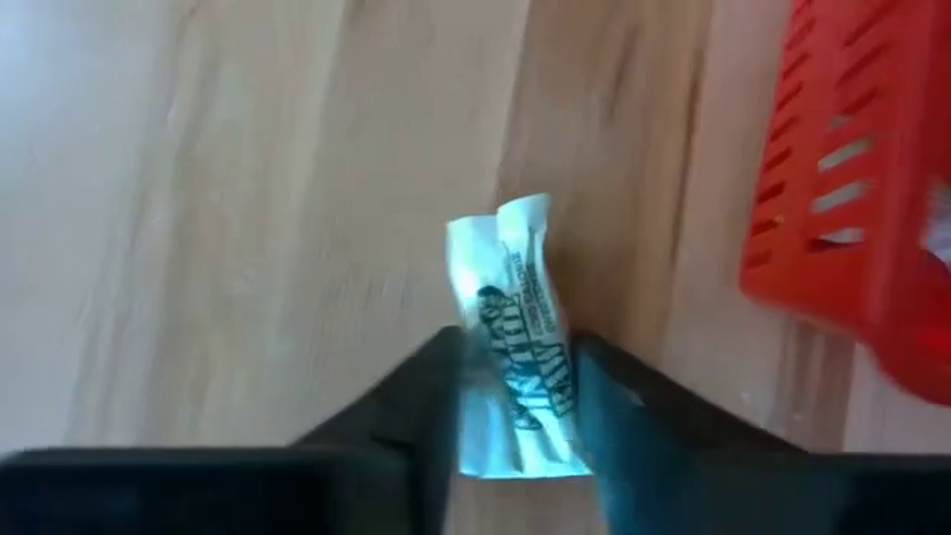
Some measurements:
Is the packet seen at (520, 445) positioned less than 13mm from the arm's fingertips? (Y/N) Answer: N
